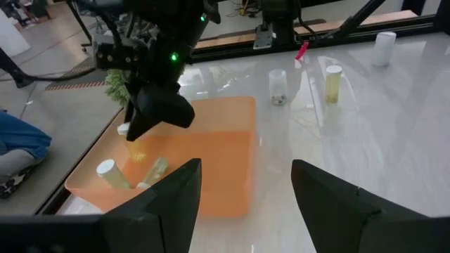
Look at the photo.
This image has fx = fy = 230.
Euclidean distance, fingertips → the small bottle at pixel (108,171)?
approx. 27.6 centimeters
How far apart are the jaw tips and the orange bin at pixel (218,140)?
approx. 29.4 centimeters
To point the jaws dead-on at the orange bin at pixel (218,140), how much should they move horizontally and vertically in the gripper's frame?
2.6 centimeters to the left, 10.2 centimeters down
